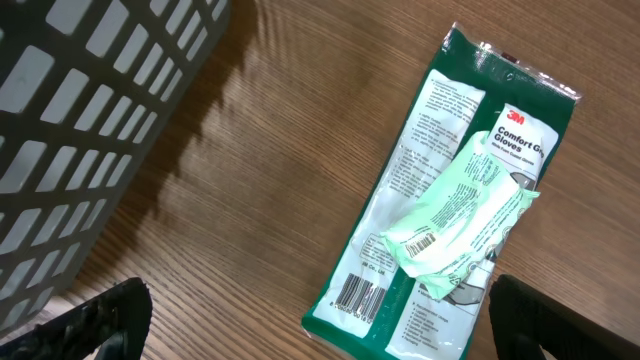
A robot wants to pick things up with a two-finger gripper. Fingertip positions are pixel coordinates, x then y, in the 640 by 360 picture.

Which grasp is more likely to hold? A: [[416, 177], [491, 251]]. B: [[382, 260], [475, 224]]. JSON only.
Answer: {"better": "A", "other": "finger_hits_object"}

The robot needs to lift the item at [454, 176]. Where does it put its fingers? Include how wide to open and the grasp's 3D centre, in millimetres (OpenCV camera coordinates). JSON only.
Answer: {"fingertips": [[390, 209], [468, 274]], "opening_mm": 84, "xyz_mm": [89, 51, 268]}

